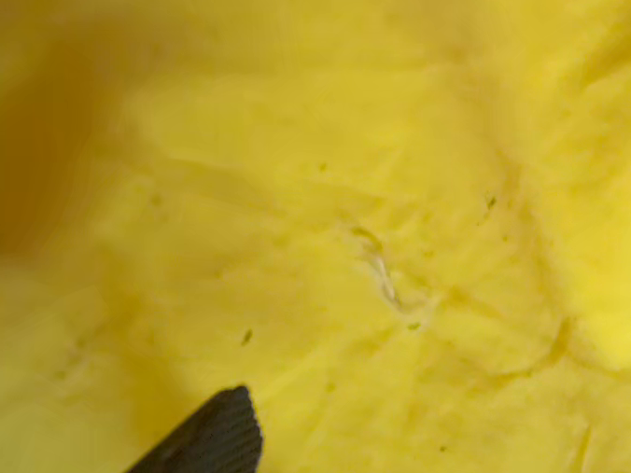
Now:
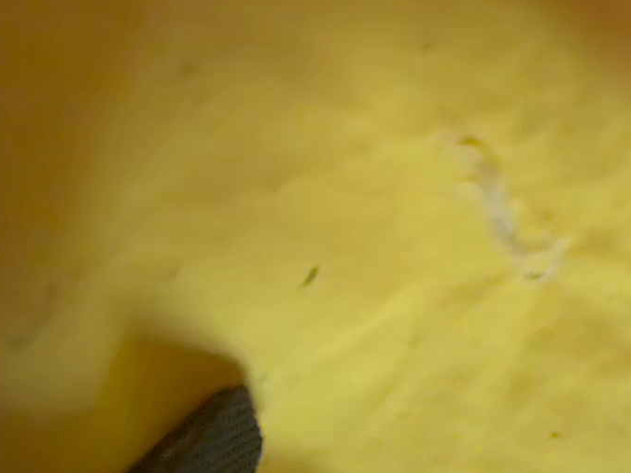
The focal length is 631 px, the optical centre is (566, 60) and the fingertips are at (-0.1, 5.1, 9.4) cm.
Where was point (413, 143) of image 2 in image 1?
[317, 236]
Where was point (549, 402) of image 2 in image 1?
[436, 423]
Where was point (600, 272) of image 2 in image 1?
[463, 319]
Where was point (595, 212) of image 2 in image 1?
[454, 274]
